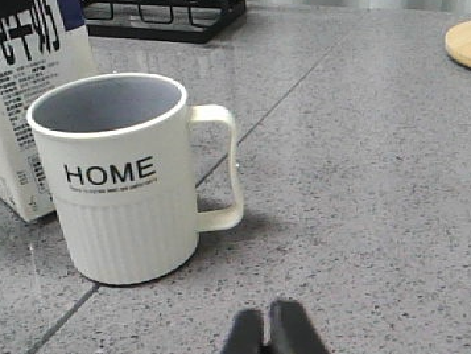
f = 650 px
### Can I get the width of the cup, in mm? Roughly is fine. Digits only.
103

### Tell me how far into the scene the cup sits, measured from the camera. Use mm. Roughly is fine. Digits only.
328

